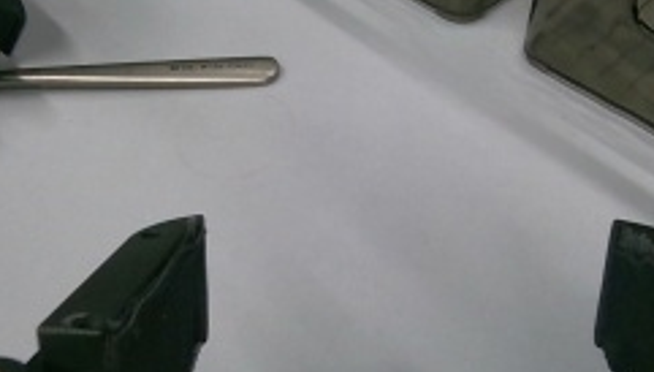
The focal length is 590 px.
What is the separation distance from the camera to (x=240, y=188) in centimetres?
18.1

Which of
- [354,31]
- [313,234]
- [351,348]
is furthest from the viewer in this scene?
[354,31]

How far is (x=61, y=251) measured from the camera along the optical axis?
17.2cm

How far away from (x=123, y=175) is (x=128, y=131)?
19 mm

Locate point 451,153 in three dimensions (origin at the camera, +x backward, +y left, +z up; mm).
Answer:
(-182, -39, 10)

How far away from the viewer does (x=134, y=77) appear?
0.213 m

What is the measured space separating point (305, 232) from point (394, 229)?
0.083 feet

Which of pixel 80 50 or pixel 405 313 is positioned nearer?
pixel 405 313

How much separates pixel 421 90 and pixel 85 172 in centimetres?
11.3

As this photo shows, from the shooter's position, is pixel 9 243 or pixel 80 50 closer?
pixel 9 243

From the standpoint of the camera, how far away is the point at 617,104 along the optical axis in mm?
185

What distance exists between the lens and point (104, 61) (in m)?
0.225

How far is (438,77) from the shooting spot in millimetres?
203

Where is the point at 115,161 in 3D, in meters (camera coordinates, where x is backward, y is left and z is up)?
(-0.192, 0.068, 0.008)

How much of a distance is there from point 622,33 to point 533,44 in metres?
0.033

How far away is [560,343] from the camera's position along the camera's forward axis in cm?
14.1

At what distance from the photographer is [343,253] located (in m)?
0.163

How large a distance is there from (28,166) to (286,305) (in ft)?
0.336

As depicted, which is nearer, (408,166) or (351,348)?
(351,348)

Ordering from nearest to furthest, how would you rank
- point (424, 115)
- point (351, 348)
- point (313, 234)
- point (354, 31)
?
1. point (351, 348)
2. point (313, 234)
3. point (424, 115)
4. point (354, 31)

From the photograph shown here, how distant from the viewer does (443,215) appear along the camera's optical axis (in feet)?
0.549

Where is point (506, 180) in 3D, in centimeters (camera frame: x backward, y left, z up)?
(-17.3, -5.3, 0.2)

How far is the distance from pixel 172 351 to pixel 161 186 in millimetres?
111
